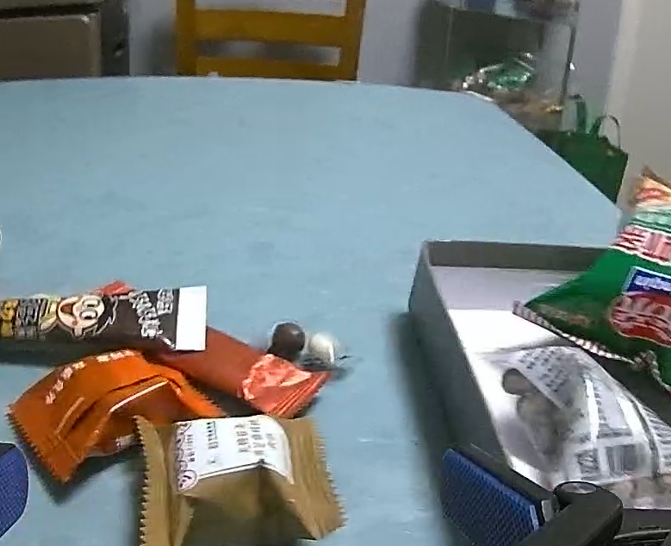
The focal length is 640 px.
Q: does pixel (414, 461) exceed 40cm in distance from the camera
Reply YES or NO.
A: NO.
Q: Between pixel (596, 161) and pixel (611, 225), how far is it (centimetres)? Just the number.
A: 127.4
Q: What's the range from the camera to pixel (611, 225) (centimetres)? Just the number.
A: 46.0
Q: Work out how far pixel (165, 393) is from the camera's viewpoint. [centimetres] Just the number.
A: 21.7
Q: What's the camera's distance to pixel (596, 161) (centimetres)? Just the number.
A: 160.7
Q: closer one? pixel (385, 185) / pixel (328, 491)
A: pixel (328, 491)
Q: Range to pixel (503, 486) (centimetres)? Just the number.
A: 11.1
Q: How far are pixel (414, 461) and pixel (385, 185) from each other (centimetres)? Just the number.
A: 27.3
